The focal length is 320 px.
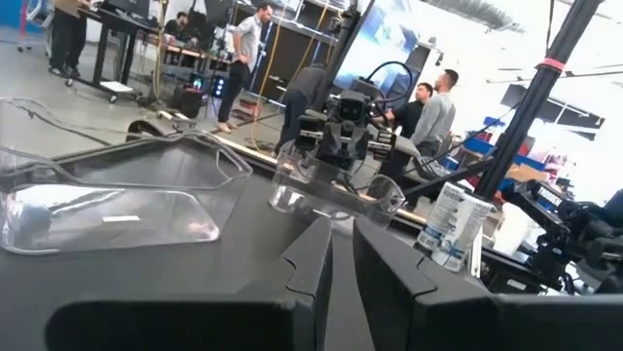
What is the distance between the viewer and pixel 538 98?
65.0 cm

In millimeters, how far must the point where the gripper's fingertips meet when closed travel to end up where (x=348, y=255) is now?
430

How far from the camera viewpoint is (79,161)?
1.528 ft

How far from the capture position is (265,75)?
4.645 meters

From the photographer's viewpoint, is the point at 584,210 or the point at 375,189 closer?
the point at 375,189

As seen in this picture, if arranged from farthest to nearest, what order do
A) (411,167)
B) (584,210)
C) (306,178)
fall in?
(411,167)
(584,210)
(306,178)

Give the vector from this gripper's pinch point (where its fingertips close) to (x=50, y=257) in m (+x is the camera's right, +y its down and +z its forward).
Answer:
(-0.262, 0.056, 0.189)

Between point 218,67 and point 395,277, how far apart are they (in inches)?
189.29

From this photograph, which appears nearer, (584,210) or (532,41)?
(584,210)

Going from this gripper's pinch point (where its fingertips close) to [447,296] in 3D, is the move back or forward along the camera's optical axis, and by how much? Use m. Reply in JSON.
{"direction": "back", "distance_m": 0.053}

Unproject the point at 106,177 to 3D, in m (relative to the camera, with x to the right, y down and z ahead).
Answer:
(-0.315, -0.001, 0.476)

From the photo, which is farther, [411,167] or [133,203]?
[411,167]

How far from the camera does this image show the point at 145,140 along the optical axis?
0.648 meters

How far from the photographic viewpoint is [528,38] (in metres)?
4.169

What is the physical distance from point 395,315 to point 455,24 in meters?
5.118

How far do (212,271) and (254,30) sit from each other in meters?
4.355

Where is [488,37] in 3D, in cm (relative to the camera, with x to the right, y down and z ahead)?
(237.1, -192.1, 425.7)

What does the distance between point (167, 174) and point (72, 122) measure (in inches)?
119.47

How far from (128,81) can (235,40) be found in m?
1.482

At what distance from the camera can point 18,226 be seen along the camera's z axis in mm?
317

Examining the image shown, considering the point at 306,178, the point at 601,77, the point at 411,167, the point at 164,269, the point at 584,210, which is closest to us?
the point at 164,269

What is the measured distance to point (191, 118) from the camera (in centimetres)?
423.4

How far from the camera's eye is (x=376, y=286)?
0.258 feet

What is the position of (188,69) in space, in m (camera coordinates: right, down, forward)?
(-1.744, -1.512, 4.358)

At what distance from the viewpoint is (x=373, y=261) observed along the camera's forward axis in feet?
0.261

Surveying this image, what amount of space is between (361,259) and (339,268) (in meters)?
0.397

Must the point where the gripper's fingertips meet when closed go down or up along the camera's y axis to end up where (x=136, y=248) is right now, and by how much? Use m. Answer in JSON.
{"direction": "down", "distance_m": 0.060}
